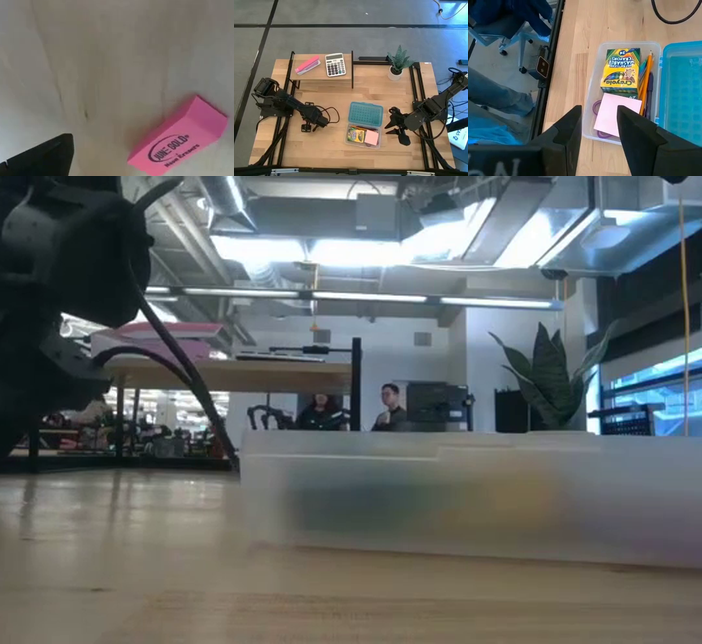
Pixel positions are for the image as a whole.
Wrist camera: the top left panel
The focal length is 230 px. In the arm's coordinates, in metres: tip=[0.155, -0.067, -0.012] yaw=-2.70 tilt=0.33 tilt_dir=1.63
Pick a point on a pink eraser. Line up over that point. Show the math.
Pink eraser: pixel (178, 142)
Going straight down, the gripper lands at: (158, 147)
Offset right in the image ~ 0.009 m
Offset up in the image ~ 0.006 m
Image right, in the arm's axes = (cos(yaw), sin(yaw)) = (cos(-2.70), sin(-2.70)) = (-0.904, -0.427)
Image up, in the arm's axes = (-sin(yaw), cos(yaw)) = (0.427, -0.904)
Move = offset right * image right + offset up * image up = 0.009 * (-0.904, -0.427) + 0.006 * (0.427, -0.904) = (-0.006, -0.009) m
Goal = tip + move = (0.155, -0.067) + (-0.006, -0.009) = (0.149, -0.076) m
Distance to move = sqrt((-0.006)**2 + (-0.009)**2) = 0.011 m
Lined up before the move (within 0.02 m)? 0.011 < 0.02, so yes
